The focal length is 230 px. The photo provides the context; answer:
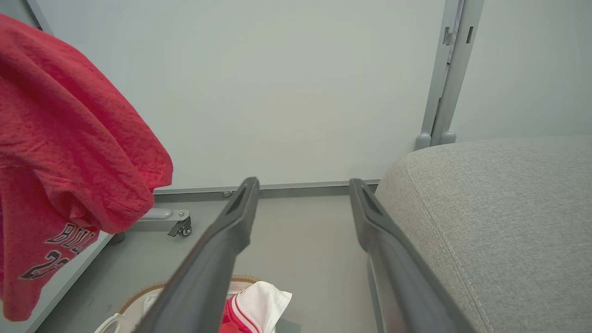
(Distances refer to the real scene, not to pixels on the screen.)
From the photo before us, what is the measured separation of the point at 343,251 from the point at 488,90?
55.7cm

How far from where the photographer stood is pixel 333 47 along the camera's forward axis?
535 millimetres

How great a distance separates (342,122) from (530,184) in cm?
42.9

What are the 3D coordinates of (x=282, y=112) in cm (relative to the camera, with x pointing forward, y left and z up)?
(63.0, 3.7, 14.6)

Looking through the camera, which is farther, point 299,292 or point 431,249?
point 299,292

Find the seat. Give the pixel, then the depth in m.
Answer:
(500, 221), 0.232 m

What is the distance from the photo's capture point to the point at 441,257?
0.240 meters

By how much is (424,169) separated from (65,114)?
0.412 metres

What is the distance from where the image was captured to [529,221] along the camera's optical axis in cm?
22.1

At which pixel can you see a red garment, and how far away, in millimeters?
(69, 138), 166 millimeters

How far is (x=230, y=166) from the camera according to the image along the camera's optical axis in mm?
741

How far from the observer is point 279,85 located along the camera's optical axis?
23.23 inches

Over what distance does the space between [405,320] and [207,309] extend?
1.99 inches

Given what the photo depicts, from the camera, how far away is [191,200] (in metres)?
0.873

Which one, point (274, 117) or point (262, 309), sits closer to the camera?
point (262, 309)

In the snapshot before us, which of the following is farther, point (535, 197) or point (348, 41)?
point (348, 41)

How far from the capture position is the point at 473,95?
0.571m

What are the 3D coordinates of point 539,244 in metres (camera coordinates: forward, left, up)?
(0.201, -0.228, -0.074)

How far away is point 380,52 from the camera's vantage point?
0.535m
